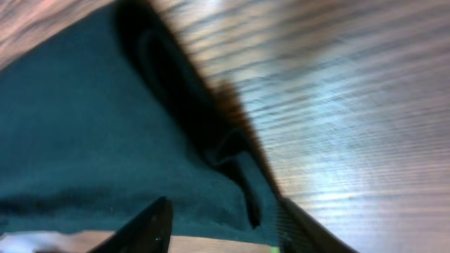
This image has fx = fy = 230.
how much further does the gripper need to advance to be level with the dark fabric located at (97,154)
6.4 cm from the fingertips.
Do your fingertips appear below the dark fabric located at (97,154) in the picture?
Yes.
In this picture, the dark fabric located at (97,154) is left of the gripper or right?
Left, no doubt.
